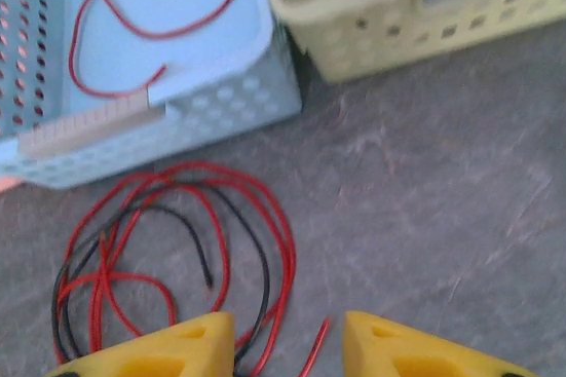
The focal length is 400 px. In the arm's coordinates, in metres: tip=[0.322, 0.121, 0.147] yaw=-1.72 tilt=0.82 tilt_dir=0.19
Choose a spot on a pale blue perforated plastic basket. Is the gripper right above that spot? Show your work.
Pale blue perforated plastic basket: pixel (202, 101)
Where the gripper would land: (373, 318)
Error right in the image ≈ -0.070 m
Error up in the image ≈ 0.107 m
Image right, in the arm's axes = (cos(yaw), sin(yaw)) = (cos(-1.72), sin(-1.72)) = (-0.149, -0.989)
Image up, in the arm's axes = (-sin(yaw), cos(yaw)) = (0.989, -0.149)
Move = error right * image right + error up * image up = -0.070 * (-0.149, -0.989) + 0.107 * (0.989, -0.149) = (0.116, 0.053) m
Target = tip + move = (0.322, 0.121) + (0.116, 0.053) = (0.438, 0.174) m
Length of the move = sqrt(0.116^2 + 0.053^2) = 0.128 m
Lined up (within 0.02 m)? 0.128 >= 0.02, so no
